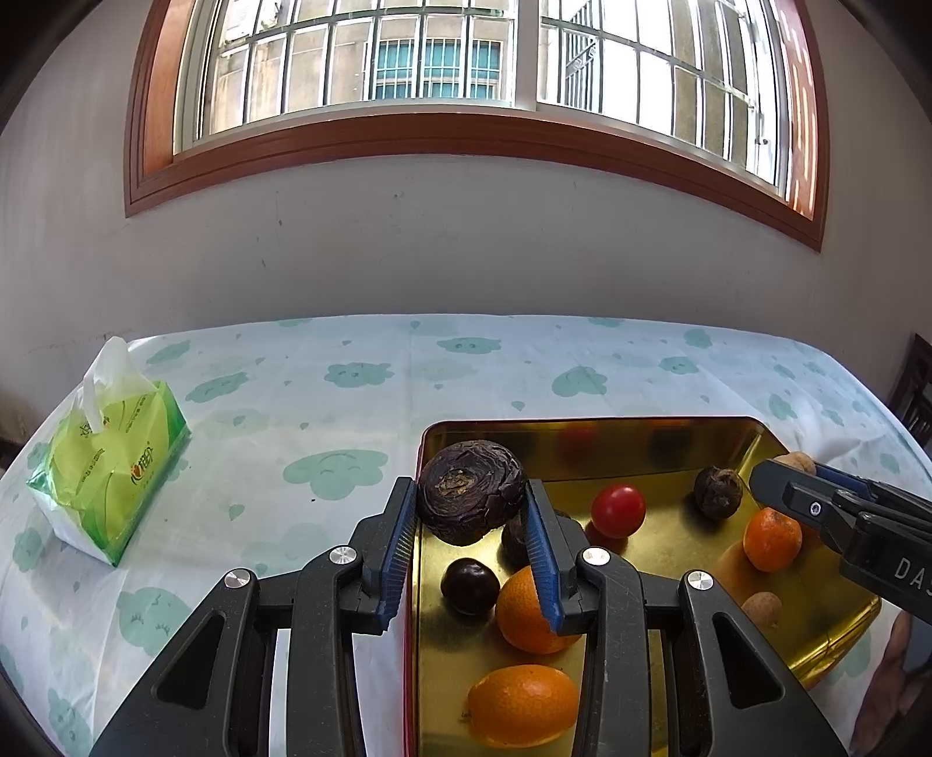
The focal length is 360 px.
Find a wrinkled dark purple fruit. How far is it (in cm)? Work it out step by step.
Pixel: (470, 490)
Edges: (421, 520), (516, 458)
Apparent size = sqrt((516 - 421)^2 + (520 - 458)^2) = 113 px
Actual size ≈ 3.7 cm
Depth = focal length * actual size / apparent size = 360 * 3.7 / 113 = 11.8 cm
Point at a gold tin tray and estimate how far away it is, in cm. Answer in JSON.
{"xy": [595, 428], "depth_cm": 19.4}
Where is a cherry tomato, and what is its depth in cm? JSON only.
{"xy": [617, 511], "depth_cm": 16.7}
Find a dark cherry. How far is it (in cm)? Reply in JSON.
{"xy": [469, 585], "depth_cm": 13.4}
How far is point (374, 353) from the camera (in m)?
0.352
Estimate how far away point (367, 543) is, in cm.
8.4
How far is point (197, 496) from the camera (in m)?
0.179
